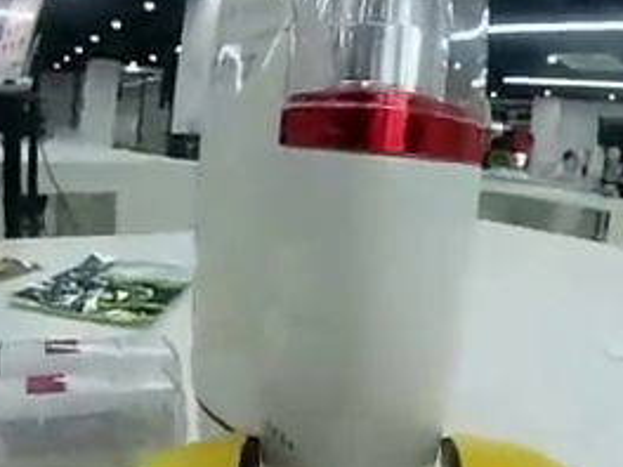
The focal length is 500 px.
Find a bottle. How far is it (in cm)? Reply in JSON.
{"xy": [383, 128], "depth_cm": 9.1}
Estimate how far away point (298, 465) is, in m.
0.101
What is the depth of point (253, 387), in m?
0.108
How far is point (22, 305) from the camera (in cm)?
28.9
